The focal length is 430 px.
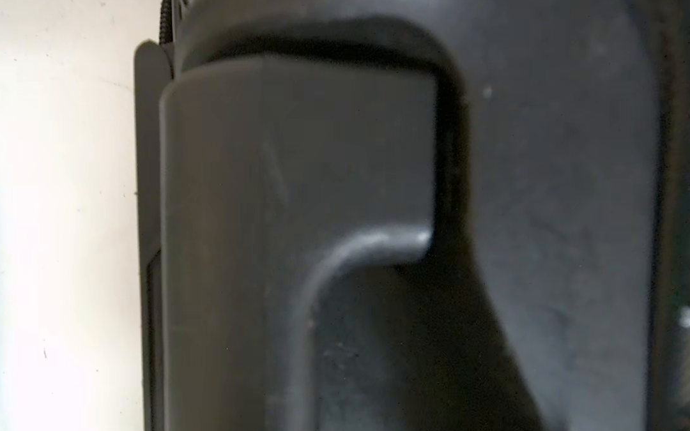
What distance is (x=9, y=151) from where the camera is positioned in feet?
0.73

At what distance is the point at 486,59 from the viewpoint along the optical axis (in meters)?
0.08

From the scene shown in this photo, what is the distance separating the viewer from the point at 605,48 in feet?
0.27

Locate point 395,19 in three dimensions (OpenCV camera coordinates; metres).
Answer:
(0.007, -0.028, 0.076)

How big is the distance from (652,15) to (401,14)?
0.04 m

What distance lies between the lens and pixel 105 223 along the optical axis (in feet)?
0.78

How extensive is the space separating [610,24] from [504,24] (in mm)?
17

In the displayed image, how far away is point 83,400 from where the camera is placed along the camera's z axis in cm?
22.7

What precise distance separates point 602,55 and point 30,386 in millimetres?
292

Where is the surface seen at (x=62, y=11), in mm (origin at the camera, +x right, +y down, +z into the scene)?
(-167, -115, 239)

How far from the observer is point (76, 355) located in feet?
0.74

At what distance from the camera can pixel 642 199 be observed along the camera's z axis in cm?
8.6

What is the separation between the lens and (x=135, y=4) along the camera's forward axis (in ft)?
0.83

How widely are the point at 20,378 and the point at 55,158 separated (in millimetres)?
130

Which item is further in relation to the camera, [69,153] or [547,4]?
[69,153]

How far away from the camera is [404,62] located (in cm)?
7.9

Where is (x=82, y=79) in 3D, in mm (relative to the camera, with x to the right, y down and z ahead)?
(-157, -78, 240)

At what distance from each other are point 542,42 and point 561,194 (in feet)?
0.07

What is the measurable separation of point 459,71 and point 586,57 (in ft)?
0.06
